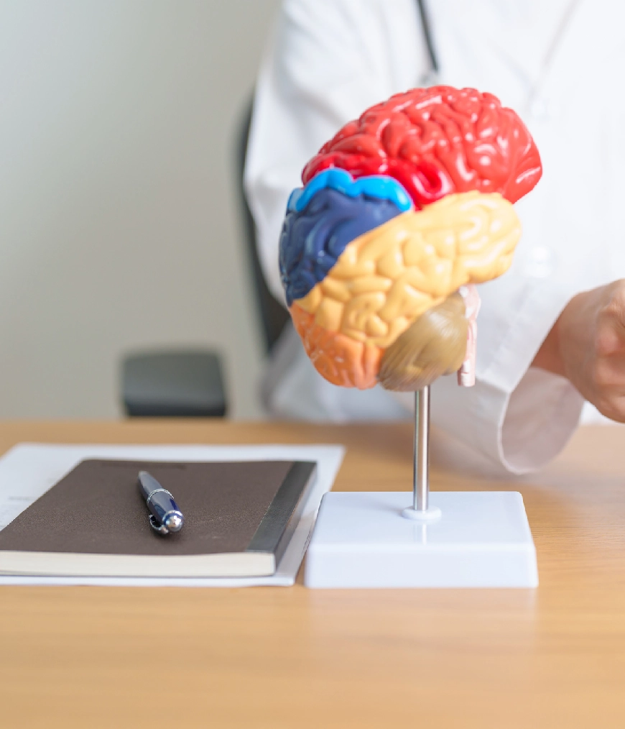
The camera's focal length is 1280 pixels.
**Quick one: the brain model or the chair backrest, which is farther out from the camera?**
the chair backrest

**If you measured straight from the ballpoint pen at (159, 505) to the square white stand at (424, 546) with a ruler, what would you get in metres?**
approx. 0.160 metres

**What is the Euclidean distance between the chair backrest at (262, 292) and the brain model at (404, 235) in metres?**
approx. 0.659 metres

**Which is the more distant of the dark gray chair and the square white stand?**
the dark gray chair

